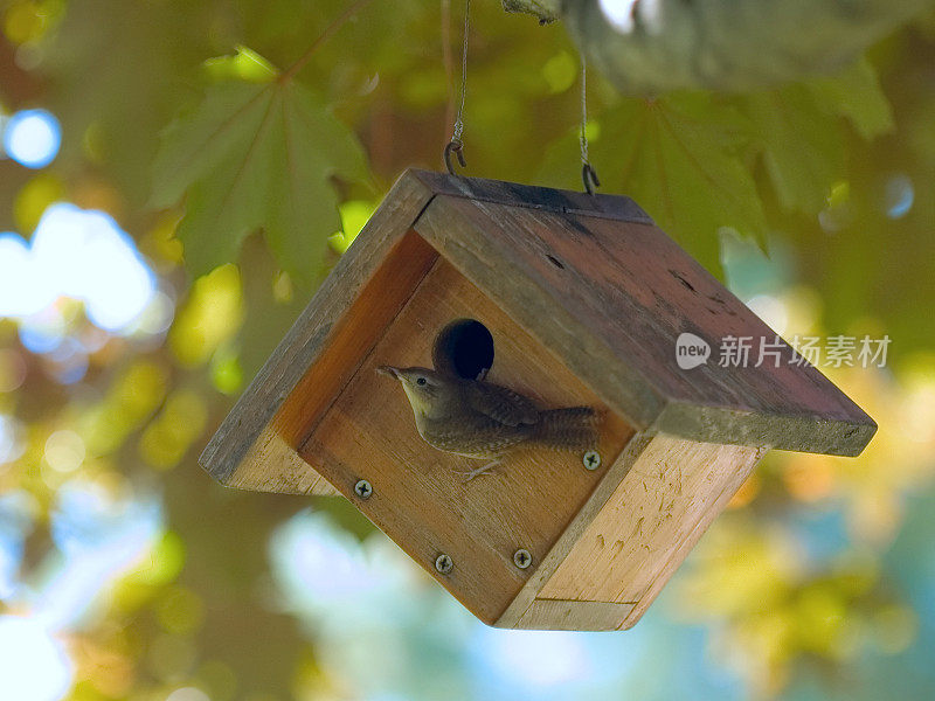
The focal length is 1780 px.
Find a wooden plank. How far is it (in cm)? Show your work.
Position in the image: (639, 325)
Opposite edges: (433, 202), (857, 451)
Apparent size = sqrt((857 - 433)^2 + (451 - 202)^2) = 492 px
Actual size: about 23.7 cm
Depth = focal length * actual size / apparent size = 1780 * 23.7 / 492 = 85.7 cm
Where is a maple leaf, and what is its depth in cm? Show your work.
Position in the image: (256, 172)
Opposite edges: (153, 205), (347, 127)
Apparent size = sqrt((347 - 153)^2 + (205 - 127)^2) = 209 px
Actual size: about 12.1 cm
Depth = focal length * actual size / apparent size = 1780 * 12.1 / 209 = 103.1 cm
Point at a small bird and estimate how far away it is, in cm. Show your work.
Position in the image: (489, 417)
Opposite edges: (376, 368), (596, 443)
Apparent size = sqrt((596 - 376)^2 + (443 - 368)^2) = 232 px
Actual size: about 11.5 cm
Depth = focal length * actual size / apparent size = 1780 * 11.5 / 232 = 88.2 cm
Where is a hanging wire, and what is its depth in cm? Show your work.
Position in the image: (583, 136)
Opposite edges: (582, 54), (589, 194)
Apparent size = sqrt((589 - 582)^2 + (194 - 54)^2) = 140 px
Actual size: about 7.8 cm
Depth = focal length * actual size / apparent size = 1780 * 7.8 / 140 = 99.2 cm
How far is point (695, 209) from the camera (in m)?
1.060
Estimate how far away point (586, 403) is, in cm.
87.4
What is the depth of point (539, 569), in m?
0.889
